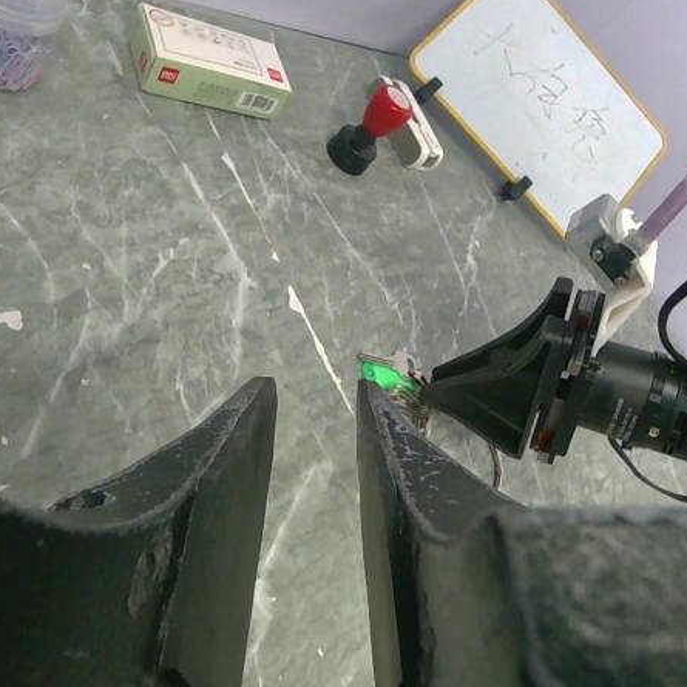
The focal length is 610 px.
[request] If a curtain were drawn across the photo starting from the right edge, would the green-and-white box seen at [190, 60] be hidden before the centre is?
[reply] no
[request] If you wanted to hide one of these under the other, which would go underneath, the green-and-white box seen at [190, 60] or the whiteboard seen at [530, 91]?
[reply] the green-and-white box
[request] Does the green-and-white box seen at [190, 60] need a bigger clear spot on the shelf than the whiteboard seen at [530, 91] before the robot sets it down?
[reply] no
[request] Is the green-and-white box seen at [190, 60] lost if only the right half of the frame is kept?
[reply] yes
[request] Suppose the photo fades out column by column, beginning on the left. Is the whiteboard seen at [530, 91] gone before the middle of the picture?
[reply] no
